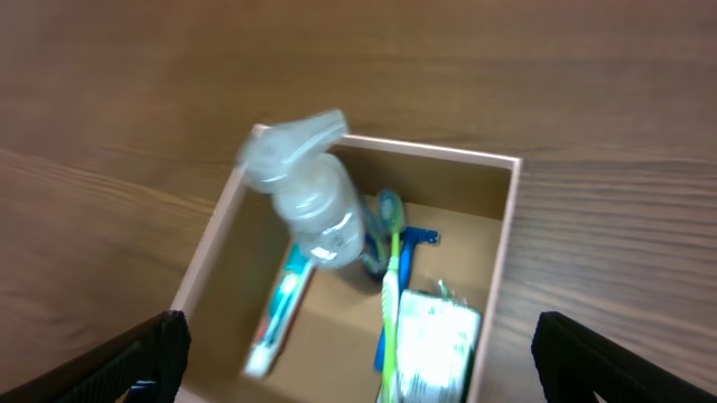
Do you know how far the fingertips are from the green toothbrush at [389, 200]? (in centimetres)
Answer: 20.6cm
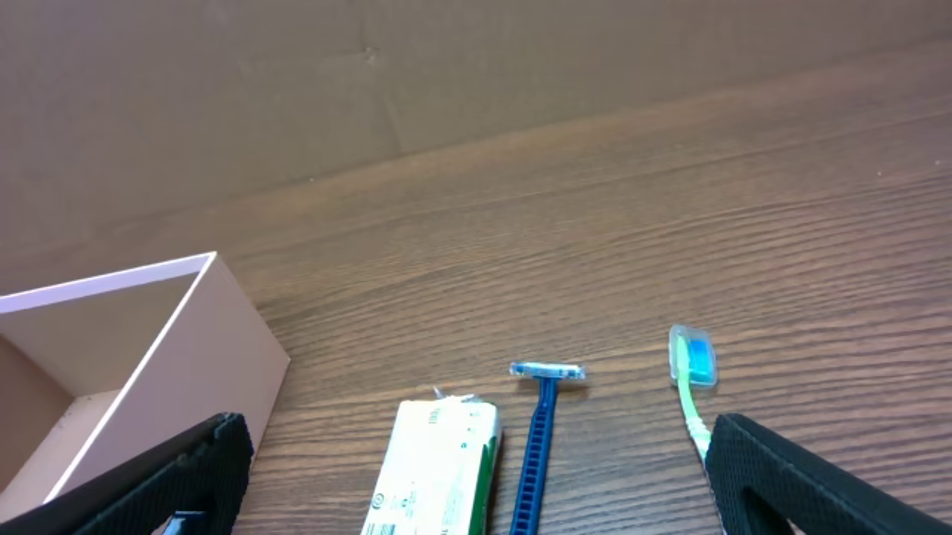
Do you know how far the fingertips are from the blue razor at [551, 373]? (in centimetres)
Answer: 19.7cm
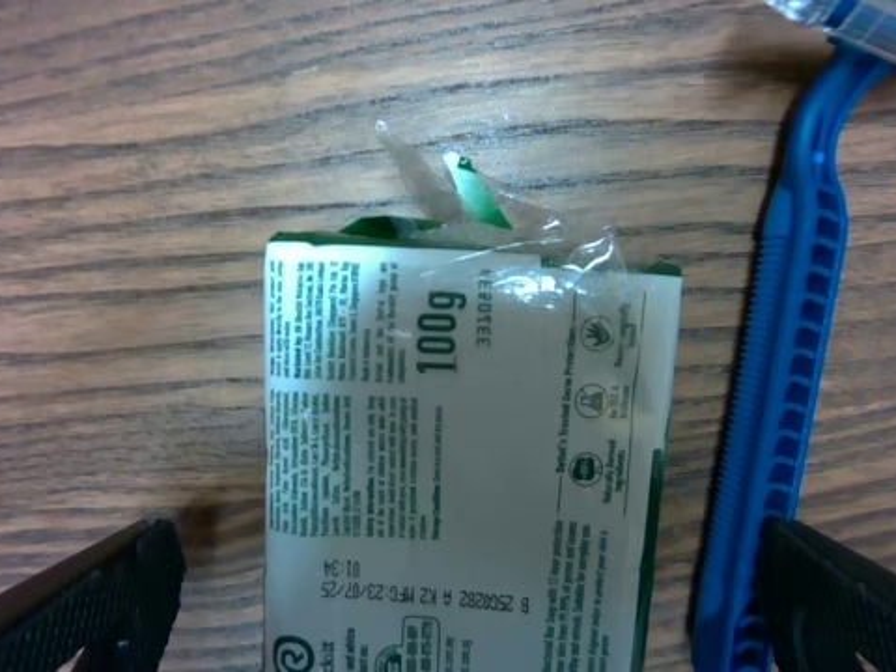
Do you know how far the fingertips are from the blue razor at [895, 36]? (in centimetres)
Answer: 10.8cm
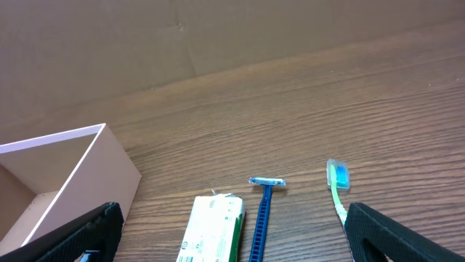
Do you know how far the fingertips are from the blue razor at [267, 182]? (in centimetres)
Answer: 19.7cm
